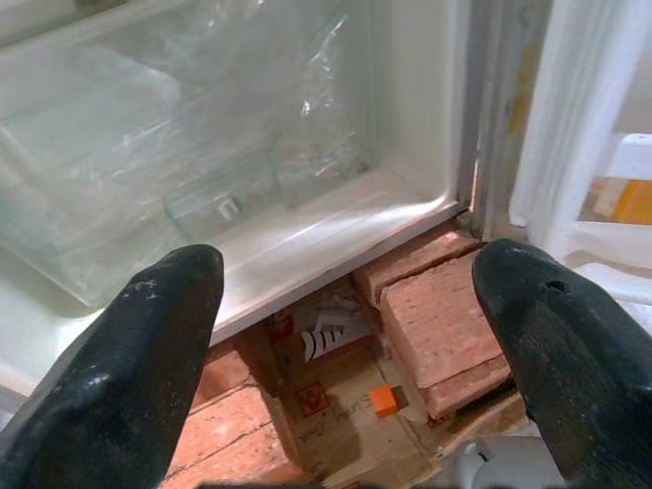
* **estimated depth of the translucent crisper drawer at (182, 152):** 354 mm
* **the point at (598, 31) distance to camera:** 180 mm
* **estimated depth of the point at (31, 349):** 346 mm
* **the point at (402, 295) depth from viewpoint:** 400 mm
* **depth at the point at (46, 352):** 360 mm
* **front-most of the point at (589, 349), the point at (289, 428):** the point at (589, 349)
* **3D distance between the translucent crisper drawer at (182, 152) and the point at (289, 428):** 355 mm
